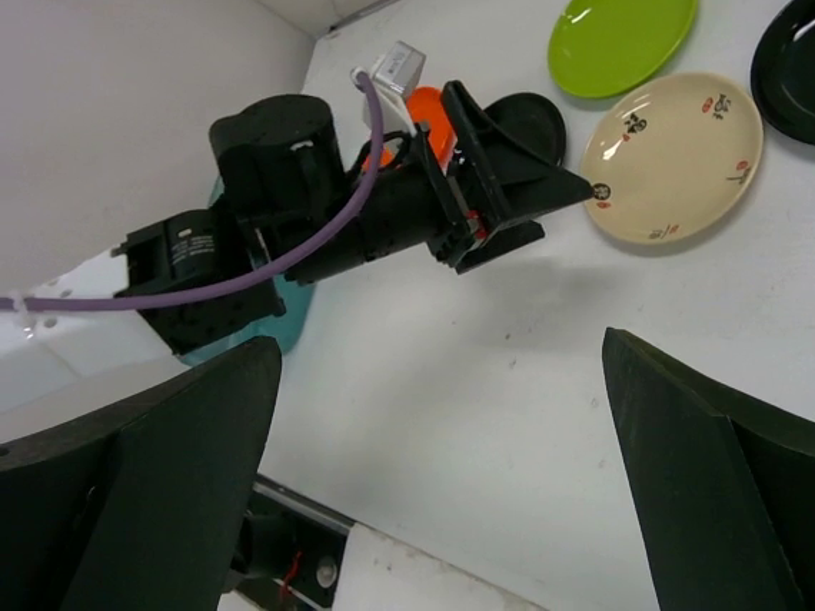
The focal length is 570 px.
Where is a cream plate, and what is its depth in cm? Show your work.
Pixel: (672, 156)
Edge pixels: (593, 197), (758, 114)
Apparent size = √((758 − 593)² + (197 − 114)²) = 185 px
Physical size ≈ 14.1 cm
Depth = focal length × physical size / apparent size = 570 × 14.1 / 185 = 43.4 cm
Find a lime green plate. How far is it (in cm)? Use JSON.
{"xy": [624, 25], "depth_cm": 53.4}
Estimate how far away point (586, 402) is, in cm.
45.2
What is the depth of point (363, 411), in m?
0.620
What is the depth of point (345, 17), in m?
0.962
